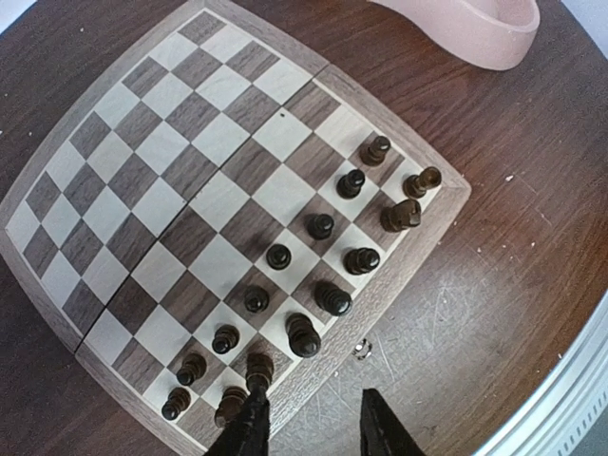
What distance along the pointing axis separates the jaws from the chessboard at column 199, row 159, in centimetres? Around 14.0 centimetres.
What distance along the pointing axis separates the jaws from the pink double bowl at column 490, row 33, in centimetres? Around 21.7 centimetres.
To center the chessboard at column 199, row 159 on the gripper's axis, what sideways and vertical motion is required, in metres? Left: 0.078 metres, up: 0.052 metres.
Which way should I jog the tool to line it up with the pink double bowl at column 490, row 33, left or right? Right.
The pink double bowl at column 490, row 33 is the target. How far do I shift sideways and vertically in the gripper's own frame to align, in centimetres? Right: 16.0 centimetres, up: 16.5 centimetres.
